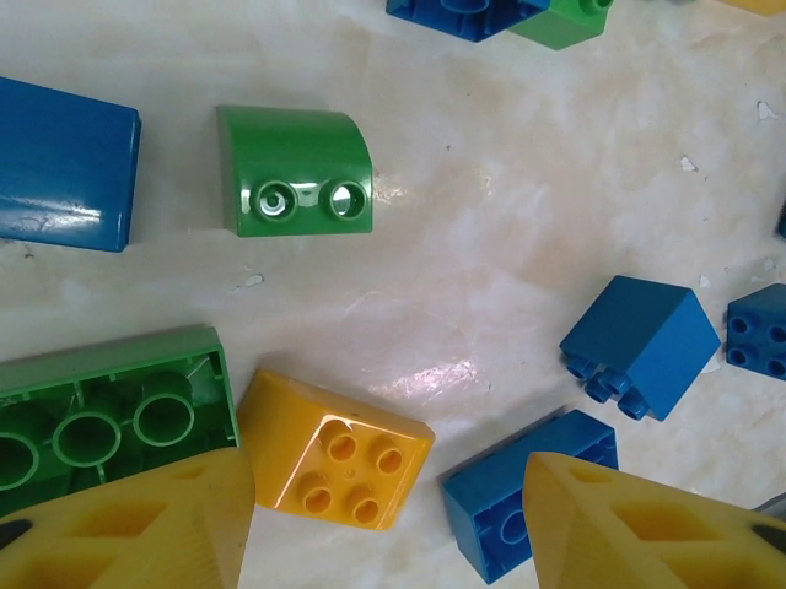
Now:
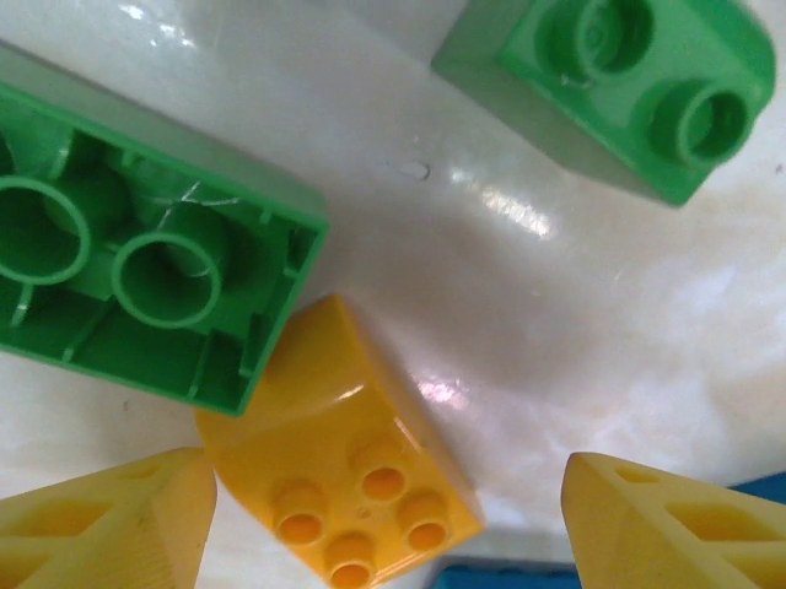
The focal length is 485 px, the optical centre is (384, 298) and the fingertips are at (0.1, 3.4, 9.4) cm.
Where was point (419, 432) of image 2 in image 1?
[351, 411]
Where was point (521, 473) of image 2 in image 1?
[444, 396]
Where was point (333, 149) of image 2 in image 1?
[205, 299]
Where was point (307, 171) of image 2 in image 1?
[201, 318]
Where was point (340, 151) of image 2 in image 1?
[209, 297]
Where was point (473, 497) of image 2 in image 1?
[420, 427]
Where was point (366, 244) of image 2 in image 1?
[257, 333]
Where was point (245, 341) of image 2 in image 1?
[224, 424]
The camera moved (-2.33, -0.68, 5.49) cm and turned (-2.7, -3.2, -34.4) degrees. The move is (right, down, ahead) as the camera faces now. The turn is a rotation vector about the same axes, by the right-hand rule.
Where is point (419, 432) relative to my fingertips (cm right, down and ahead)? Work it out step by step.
Match in image 1: (351, 411)
Lens distortion: small
With the camera's turn undone = (351, 411) rotated by (2.7, 3.2, 34.4) degrees = (326, 358)
Shift in x = 326 - 419 = -93 px
Pixels from centre = 326 - 384 = -58 px
Depth = (focal length * move right - pixels from centre * move ahead) / shift = (485 * (-2.33) - (-58) * 5.49) / (-93) = (-1130.05 - (-318.42)) / (-93) = -811.63 / (-93) = 8.7 cm
Right of the camera = (x - centre x) * depth / focal length = (419 - 384) * 8.7 / 485 = 0.6 cm
Down from the camera = (y - centre y) * depth / focal length = (432 - 298) * 8.7 / 485 = 2.4 cm
Offset = (right, down, depth) - fingertips = (0.6, 2.4, 8.7) - (0.1, 3.4, 9.4) = (0.5, -1.0, -0.7) cm
Would the fingertips close on that exact spot? maybe
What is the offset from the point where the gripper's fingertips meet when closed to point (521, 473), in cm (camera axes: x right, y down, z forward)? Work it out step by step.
Match in image 1: (444, 396)
Lens distortion: small
With the camera's turn undone = (444, 396) rotated by (2.7, 3.2, 34.4) degrees = (410, 399)
Shift in x = 410 - 521 = -111 px
Pixels from centre = 410 - 384 = 26 px
Depth = (focal length * move right - pixels from centre * move ahead) / shift = (485 * (-2.33) - 26 * 5.49) / (-111) = (-1130.05 - 142.74) / (-111) = -1272.79 / (-111) = 11.5 cm
Right of the camera = (x - centre x) * depth / focal length = (521 - 384) * 11.5 / 485 = 3.2 cm
Down from the camera = (y - centre y) * depth / focal length = (473 - 298) * 11.5 / 485 = 4.1 cm
Offset = (right, down, depth) - fingertips = (3.2, 4.1, 11.5) - (0.1, 3.4, 9.4) = (3.1, 0.7, 2.1) cm
Would the fingertips close on that exact spot? no
